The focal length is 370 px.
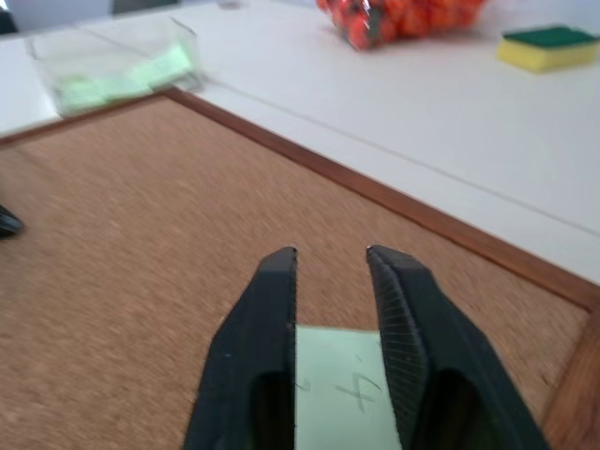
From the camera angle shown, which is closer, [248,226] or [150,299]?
[150,299]

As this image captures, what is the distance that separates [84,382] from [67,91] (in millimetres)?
330

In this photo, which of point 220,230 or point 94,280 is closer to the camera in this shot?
point 94,280

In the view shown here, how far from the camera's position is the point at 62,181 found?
0.235 metres

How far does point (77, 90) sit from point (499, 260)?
0.397m

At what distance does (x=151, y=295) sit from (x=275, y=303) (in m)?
0.111

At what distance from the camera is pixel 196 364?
0.454 ft

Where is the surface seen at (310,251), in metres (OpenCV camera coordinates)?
(0.008, 0.013, 0.185)

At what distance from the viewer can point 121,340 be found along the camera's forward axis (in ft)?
0.479

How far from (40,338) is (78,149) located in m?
0.167

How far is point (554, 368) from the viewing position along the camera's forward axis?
0.136m

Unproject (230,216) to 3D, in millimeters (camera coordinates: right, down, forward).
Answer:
(-36, -5, 207)

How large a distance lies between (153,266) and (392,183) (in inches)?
6.49

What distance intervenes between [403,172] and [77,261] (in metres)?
0.212

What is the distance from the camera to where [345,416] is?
12.4cm

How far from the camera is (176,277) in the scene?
17.2 centimetres

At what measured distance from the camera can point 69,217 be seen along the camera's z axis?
0.207 metres

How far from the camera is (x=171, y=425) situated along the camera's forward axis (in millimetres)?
122

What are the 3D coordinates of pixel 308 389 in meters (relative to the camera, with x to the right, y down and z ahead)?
(0.005, 0.058, 0.131)

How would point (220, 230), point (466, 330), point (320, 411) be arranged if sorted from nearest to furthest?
point (466, 330), point (320, 411), point (220, 230)

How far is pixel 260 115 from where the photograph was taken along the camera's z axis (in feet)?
1.126

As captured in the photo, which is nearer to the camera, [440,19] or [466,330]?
[466,330]

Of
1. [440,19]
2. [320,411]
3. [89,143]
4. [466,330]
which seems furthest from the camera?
[440,19]
